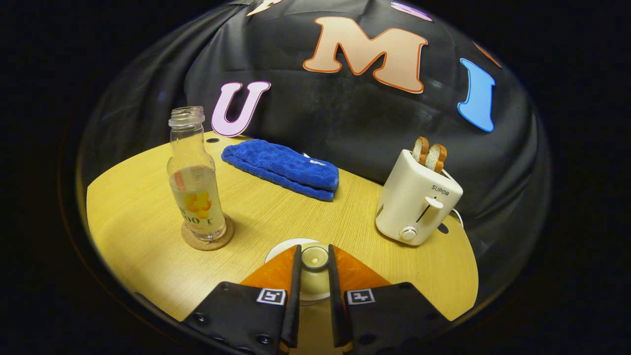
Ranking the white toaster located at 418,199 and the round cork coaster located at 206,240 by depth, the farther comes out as the white toaster.
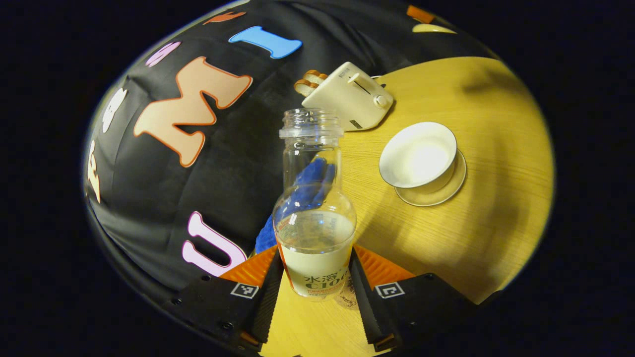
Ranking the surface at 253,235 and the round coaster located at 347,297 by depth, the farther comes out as the surface at 253,235.
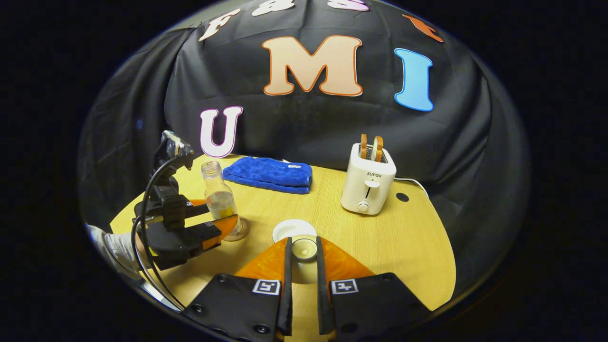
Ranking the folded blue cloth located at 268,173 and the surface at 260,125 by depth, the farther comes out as the surface at 260,125.
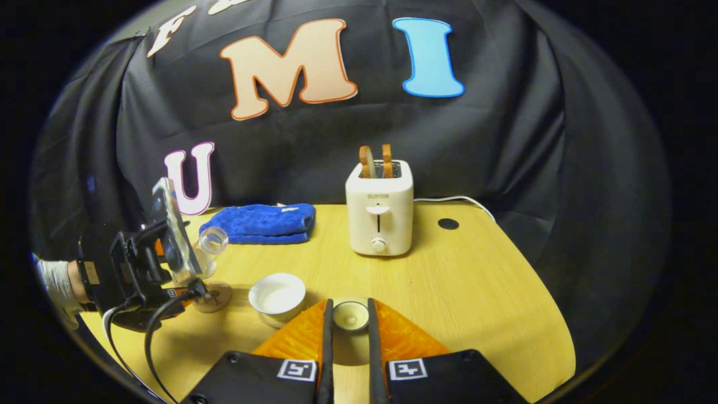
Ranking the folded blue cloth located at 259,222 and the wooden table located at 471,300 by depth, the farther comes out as the folded blue cloth.
